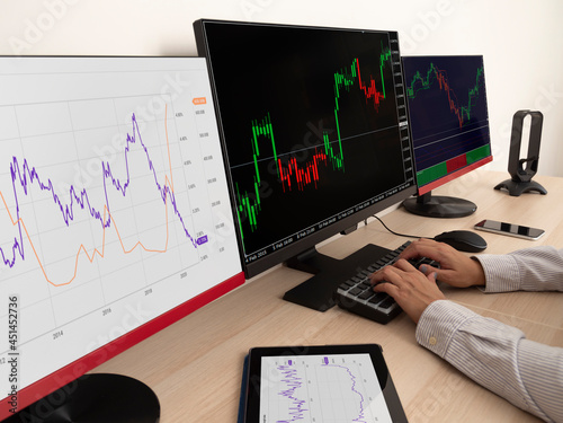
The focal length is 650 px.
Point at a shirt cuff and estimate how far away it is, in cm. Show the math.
Location: (441, 325)
Edge pixels: (422, 345), (459, 306)
Apparent size = sqrt((459 - 422)^2 + (345 - 306)^2) = 54 px
Actual size ≈ 7.8 cm
Depth = focal length * actual size / apparent size = 650 * 7.8 / 54 = 93.9 cm
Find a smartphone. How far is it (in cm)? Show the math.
Location: (509, 229)
Edge pixels: (475, 225), (543, 234)
Apparent size = sqrt((543 - 475)^2 + (234 - 225)^2) = 69 px
Actual size ≈ 13.7 cm
Depth = focal length * actual size / apparent size = 650 * 13.7 / 69 = 129.1 cm
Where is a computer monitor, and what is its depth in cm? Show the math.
Location: (309, 141)
Edge pixels: (295, 26), (327, 308)
Apparent size = sqrt((327 - 295)^2 + (308 - 26)^2) = 284 px
Actual size ≈ 46.3 cm
Depth = focal length * actual size / apparent size = 650 * 46.3 / 284 = 106.0 cm
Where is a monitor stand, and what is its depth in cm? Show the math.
Location: (328, 274)
Edge pixels: (284, 298), (386, 248)
Apparent size = sqrt((386 - 284)^2 + (298 - 248)^2) = 114 px
Actual size ≈ 20.1 cm
Depth = focal length * actual size / apparent size = 650 * 20.1 / 114 = 114.6 cm
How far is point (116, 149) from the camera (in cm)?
81.6
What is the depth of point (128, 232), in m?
0.827
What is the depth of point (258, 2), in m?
1.198
